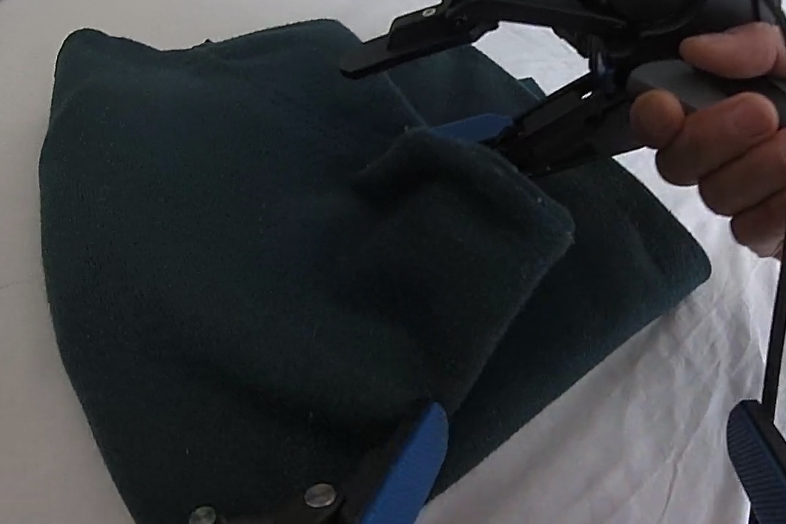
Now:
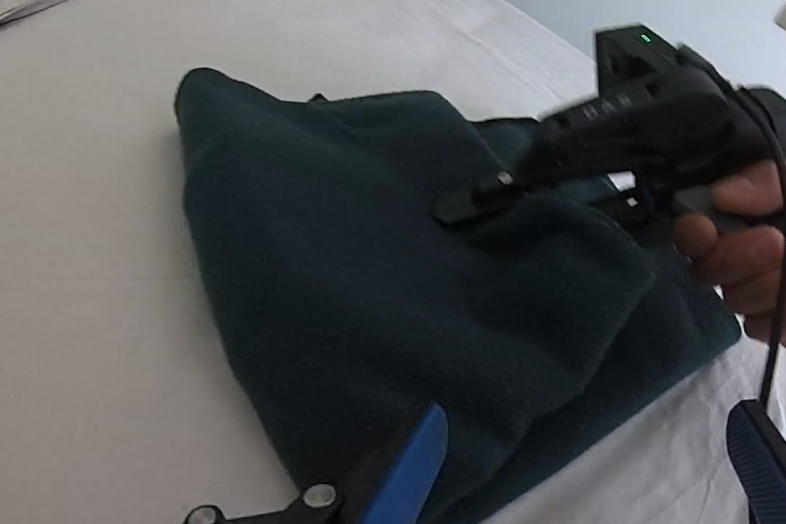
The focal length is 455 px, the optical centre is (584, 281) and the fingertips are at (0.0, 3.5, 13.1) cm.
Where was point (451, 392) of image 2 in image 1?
[284, 401]
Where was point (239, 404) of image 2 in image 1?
[84, 425]
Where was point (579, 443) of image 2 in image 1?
[491, 435]
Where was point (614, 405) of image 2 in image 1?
[540, 376]
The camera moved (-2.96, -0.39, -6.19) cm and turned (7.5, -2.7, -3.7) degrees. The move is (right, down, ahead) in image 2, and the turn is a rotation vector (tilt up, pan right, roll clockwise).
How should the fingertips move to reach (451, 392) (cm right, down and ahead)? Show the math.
Match in image 1: (284, 401)
Lens distortion: too large to triangulate
Depth ≈ 16.9 cm
Right of the camera ≈ -5.2 cm
Down from the camera ≈ 4.3 cm
Offset = (right, down, depth) − fingertips = (-5.2, 4.3, 16.9) − (0.0, 3.5, 13.1) = (-5.2, 0.8, 3.8) cm
Is that point where the fingertips would close? no
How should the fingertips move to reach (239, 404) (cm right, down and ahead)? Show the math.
Match in image 1: (84, 425)
Lens distortion: too large to triangulate
Depth ≈ 13.8 cm
Right of the camera ≈ -13.8 cm
Down from the camera ≈ 4.9 cm
Offset = (right, down, depth) − fingertips = (-13.8, 4.9, 13.8) − (0.0, 3.5, 13.1) = (-13.8, 1.4, 0.7) cm
Is that point where the fingertips would close? no
